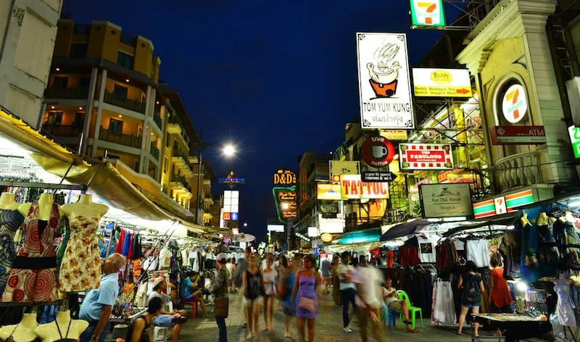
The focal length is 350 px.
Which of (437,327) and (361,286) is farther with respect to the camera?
(437,327)

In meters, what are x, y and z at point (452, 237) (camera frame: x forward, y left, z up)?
(10.45, -4.92, -2.00)

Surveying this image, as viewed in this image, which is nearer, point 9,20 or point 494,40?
point 9,20

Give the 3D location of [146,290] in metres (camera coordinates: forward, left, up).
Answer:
(8.70, 3.62, -3.00)

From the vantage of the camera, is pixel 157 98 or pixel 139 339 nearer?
pixel 139 339

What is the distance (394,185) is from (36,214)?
73.6 feet

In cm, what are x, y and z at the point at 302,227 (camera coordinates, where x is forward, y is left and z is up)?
(6975, -256, -1148)

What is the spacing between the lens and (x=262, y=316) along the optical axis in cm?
1208

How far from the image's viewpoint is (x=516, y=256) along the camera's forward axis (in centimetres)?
758

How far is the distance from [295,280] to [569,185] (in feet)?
29.5

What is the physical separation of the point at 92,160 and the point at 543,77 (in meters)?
13.3

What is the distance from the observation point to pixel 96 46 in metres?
28.5

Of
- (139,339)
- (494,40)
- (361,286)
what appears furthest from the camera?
(494,40)

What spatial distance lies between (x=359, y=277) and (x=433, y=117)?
13.5m

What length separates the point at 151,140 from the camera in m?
33.1

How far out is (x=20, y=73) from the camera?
37.9 ft

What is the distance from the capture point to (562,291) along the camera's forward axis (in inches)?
265

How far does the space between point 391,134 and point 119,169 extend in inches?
746

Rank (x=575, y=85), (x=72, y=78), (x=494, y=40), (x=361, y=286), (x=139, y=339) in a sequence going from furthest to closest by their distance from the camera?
(x=72, y=78), (x=494, y=40), (x=575, y=85), (x=361, y=286), (x=139, y=339)

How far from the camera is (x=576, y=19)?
11.2m

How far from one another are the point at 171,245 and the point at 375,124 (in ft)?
30.5

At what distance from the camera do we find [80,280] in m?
3.76

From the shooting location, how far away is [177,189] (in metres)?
41.4
